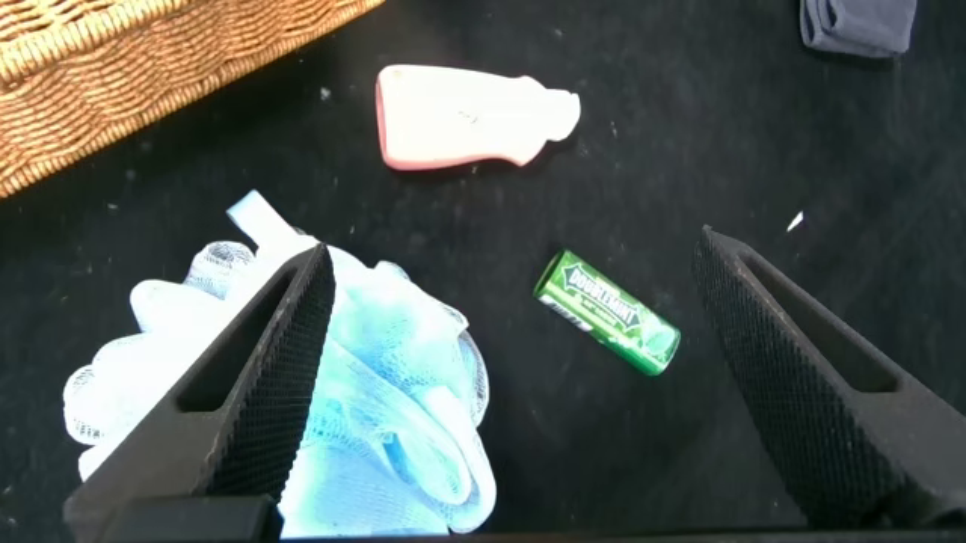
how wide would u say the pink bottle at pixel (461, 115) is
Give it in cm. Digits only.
4.5
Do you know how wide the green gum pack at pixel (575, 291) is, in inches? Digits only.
1.2
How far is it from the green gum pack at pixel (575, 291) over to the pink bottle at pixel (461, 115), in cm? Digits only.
11.0
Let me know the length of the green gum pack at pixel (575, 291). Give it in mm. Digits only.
83
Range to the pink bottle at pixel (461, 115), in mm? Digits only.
251
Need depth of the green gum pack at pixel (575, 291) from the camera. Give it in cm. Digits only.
25.7
